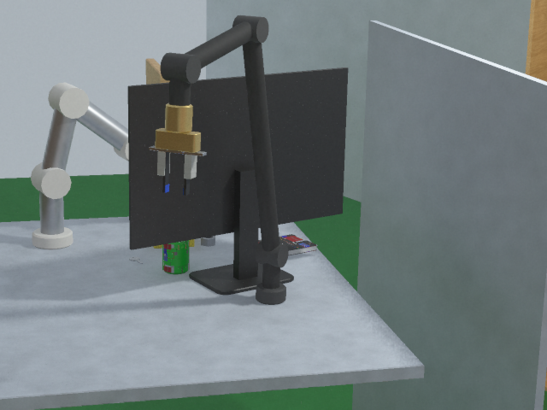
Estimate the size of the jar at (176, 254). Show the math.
Real size ~ 7.8 cm
Edge pixels: (176, 243), (176, 273)
Size in the image = 273 - 243 = 30 px
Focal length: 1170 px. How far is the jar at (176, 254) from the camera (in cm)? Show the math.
Depth = focal length * real size / size in the image = 1170 * 7.8 / 30 = 304.2 cm
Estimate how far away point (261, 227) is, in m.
2.65
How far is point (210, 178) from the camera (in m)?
2.74
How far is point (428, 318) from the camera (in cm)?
302.8
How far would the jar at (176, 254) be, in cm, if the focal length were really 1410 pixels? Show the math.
Depth = focal length * real size / size in the image = 1410 * 7.8 / 30 = 366.6 cm
